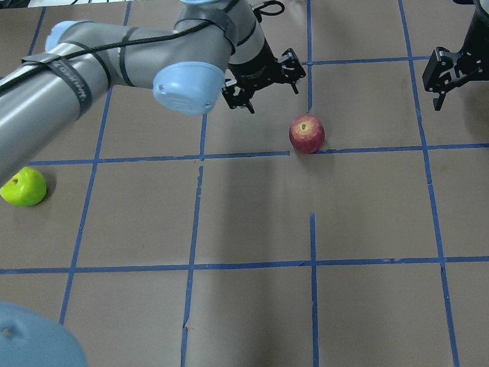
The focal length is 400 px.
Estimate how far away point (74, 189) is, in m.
0.876
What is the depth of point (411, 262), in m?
0.774
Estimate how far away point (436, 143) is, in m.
0.874
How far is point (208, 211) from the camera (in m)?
0.839
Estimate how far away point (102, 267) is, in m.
0.803
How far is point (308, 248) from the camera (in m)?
0.797
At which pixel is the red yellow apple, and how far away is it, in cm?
(306, 132), 83.0 cm
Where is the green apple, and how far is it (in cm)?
(28, 187), 81.9 cm
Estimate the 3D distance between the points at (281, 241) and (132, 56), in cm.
46.1
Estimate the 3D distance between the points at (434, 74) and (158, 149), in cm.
62.9
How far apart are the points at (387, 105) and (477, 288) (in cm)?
42.2
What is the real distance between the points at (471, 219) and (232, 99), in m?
0.522
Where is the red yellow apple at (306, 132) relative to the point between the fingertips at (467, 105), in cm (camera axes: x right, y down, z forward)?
-23.9, 2.5, 22.3
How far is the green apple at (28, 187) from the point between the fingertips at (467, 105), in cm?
84.3
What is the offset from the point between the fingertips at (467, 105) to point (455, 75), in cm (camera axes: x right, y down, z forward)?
-3.9, -3.4, -5.4
